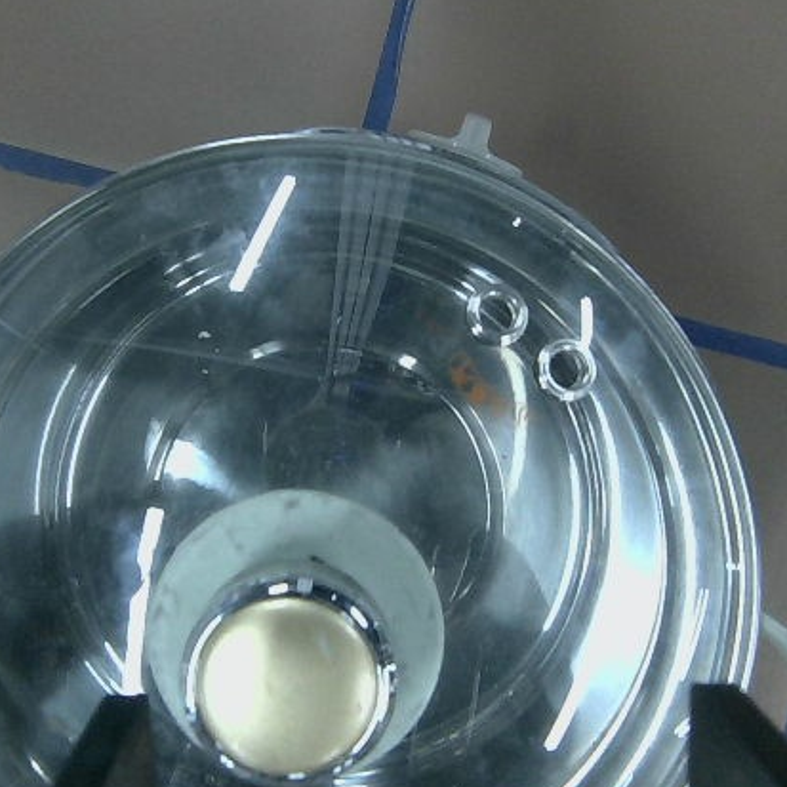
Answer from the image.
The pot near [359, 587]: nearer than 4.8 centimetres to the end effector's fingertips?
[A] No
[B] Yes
B
